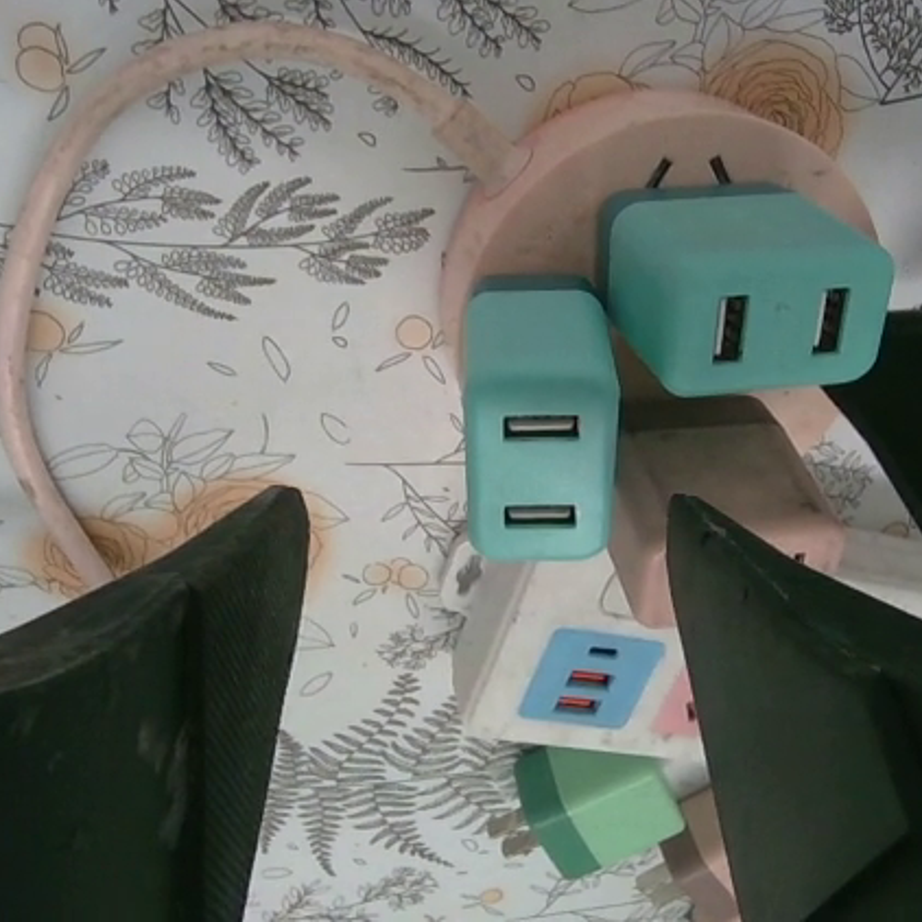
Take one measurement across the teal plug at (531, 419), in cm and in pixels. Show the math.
Actual size ≈ 2.5 cm
Edges: (466, 419), (617, 419)
Apparent size = 617 - 466 = 151 px
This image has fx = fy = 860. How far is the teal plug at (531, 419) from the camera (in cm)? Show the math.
Depth = focal length · actual size / apparent size = 860 · 2.5 / 151 = 14.2 cm
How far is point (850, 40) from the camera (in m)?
0.198
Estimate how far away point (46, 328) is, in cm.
20.4
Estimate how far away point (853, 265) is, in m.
0.141
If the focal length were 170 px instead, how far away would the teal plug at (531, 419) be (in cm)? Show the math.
Depth = focal length · actual size / apparent size = 170 · 2.5 / 151 = 2.8 cm
